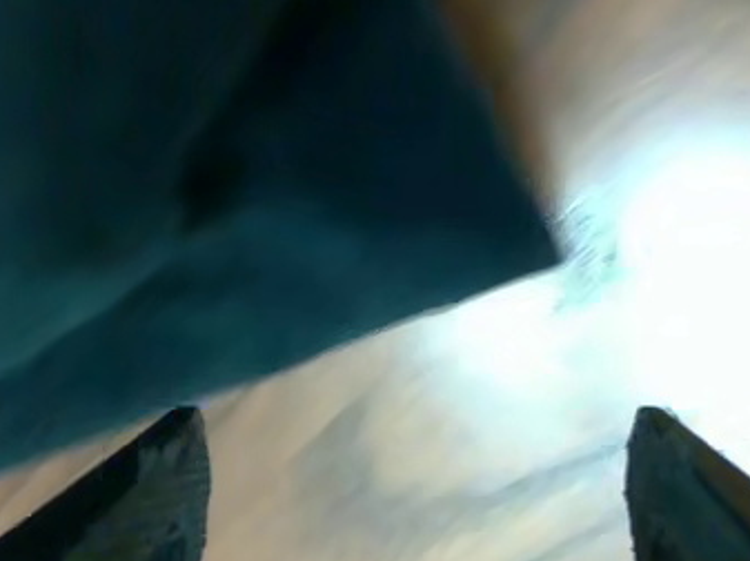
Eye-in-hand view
The displacement from the fingertips to the dark cloth at x=107, y=163 in the end-effector frame is 5.2cm left, 2.7cm up and 4.0cm forward.
